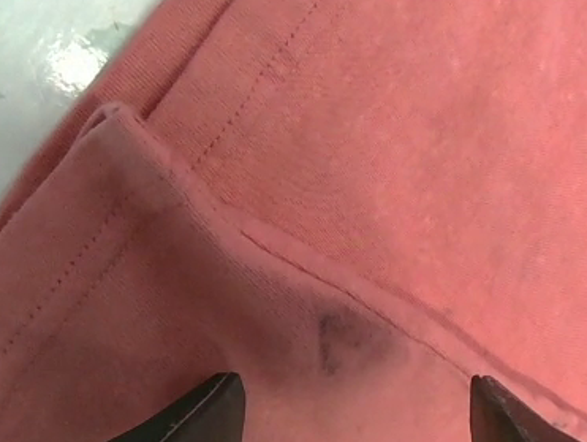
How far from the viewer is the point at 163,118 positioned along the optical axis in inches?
5.47

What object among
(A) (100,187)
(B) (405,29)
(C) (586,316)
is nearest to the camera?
(A) (100,187)

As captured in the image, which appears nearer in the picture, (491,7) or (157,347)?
(157,347)

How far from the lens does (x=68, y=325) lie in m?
0.136

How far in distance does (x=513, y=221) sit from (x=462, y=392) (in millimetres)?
59

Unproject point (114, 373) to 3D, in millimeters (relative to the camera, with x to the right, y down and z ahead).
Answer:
(-40, 34, 143)

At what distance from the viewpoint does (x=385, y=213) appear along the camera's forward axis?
0.556 feet

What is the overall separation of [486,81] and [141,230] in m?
0.103

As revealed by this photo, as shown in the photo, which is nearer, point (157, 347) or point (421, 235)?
point (157, 347)

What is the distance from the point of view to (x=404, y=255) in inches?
6.91

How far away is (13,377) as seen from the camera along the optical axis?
0.134 m

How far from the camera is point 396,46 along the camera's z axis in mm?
160

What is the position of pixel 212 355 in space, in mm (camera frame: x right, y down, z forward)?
(-19, 32, 150)

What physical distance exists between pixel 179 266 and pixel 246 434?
0.177ft

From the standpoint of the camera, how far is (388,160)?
0.544 ft

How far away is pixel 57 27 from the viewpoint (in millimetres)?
129

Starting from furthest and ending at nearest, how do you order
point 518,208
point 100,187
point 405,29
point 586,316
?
point 586,316 → point 518,208 → point 405,29 → point 100,187

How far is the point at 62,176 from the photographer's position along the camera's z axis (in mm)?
128

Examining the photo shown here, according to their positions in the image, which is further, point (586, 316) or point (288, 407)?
point (586, 316)

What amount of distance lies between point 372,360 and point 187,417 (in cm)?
7.2

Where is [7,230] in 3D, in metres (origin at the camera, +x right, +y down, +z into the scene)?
(-0.055, 0.002, 0.129)

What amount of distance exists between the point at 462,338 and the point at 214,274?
0.094 m
